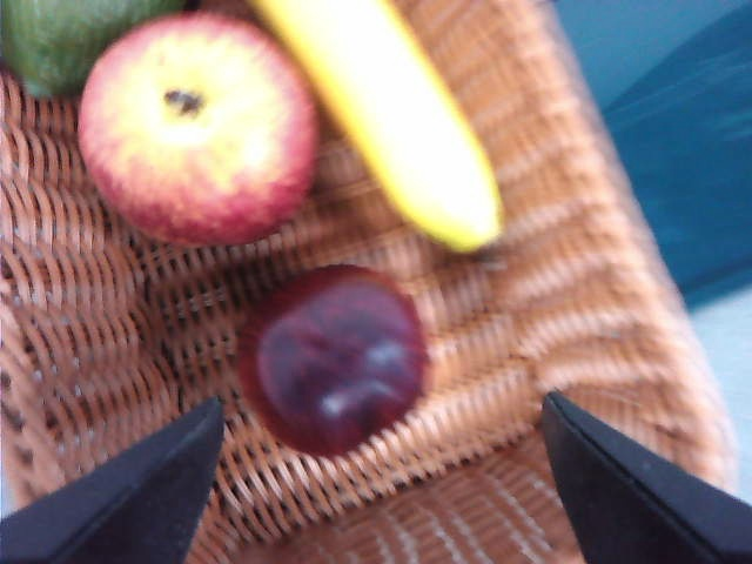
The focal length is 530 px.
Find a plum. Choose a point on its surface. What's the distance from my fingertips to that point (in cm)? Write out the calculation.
Where the fingertips would meet: pixel (389, 410), depth ~ 12.3 cm
Plum: pixel (333, 358), depth ~ 14.9 cm
Ahead = object depth - fingertip depth = 14.9 - 12.3 = 2.6 cm
Right of the fingertips ~ -1.5 cm
Down from the fingertips ~ -0.8 cm
Straight-line distance = sqrt(ahead**2 + right**2 + down**2) = sqrt(2.6**2 + (-1.5)**2 + (-0.8)**2) = 3.1 cm
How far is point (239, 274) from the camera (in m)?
0.21
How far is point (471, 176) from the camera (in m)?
0.18
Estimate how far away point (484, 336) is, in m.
0.21
